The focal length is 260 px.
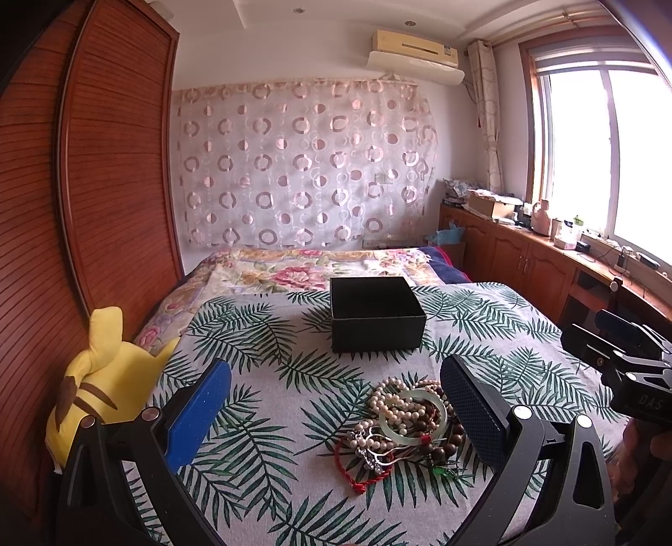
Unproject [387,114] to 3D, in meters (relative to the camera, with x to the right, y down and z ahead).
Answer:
(0.446, -1.469, 1.832)

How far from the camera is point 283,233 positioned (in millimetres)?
2189

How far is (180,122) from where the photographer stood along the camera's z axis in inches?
62.86

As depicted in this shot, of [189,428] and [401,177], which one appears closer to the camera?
[189,428]

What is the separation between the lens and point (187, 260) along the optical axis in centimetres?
212.9

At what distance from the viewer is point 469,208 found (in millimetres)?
1862

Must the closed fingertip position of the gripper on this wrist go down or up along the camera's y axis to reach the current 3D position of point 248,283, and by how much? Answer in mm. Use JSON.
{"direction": "up", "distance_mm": 46}

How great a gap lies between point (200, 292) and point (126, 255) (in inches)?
14.45

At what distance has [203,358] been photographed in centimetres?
32.9

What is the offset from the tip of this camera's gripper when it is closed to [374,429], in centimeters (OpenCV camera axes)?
(3.9, 11.0, 10.0)

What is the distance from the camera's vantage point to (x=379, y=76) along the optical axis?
168.1 centimetres

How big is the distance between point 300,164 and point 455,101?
1.642m

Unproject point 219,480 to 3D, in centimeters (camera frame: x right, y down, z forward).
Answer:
(-11.0, 18.3, 17.4)

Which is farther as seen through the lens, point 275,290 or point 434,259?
point 434,259

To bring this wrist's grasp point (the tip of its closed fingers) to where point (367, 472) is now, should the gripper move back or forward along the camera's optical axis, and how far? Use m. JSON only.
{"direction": "forward", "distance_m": 0.063}

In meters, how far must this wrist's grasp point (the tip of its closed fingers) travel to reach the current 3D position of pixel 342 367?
0.210

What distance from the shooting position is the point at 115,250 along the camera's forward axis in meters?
0.687

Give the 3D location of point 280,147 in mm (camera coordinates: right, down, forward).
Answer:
(-453, -1137, 1872)

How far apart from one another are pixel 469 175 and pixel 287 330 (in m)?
2.516

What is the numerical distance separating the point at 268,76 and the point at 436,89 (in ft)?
4.956

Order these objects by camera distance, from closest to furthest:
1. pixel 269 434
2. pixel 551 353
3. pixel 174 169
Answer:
pixel 269 434
pixel 551 353
pixel 174 169

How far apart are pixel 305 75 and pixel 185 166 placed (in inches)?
50.68

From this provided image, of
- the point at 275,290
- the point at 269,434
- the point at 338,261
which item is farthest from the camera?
the point at 338,261

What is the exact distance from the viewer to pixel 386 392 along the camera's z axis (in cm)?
28.8

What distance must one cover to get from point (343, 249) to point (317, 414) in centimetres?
212.9

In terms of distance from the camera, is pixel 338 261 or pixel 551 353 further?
pixel 338 261

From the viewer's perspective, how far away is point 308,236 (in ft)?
7.328
